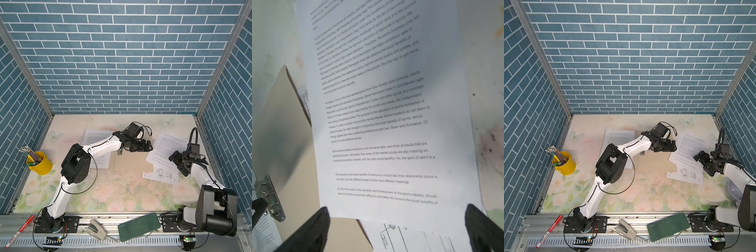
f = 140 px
<question>fingertips to the drawing file at <408, 238>, full move in tool frame pls
I need it in cm. Positive means left and up and forward.</question>
<answer>[-1.6, -8.6, +3.1]</answer>
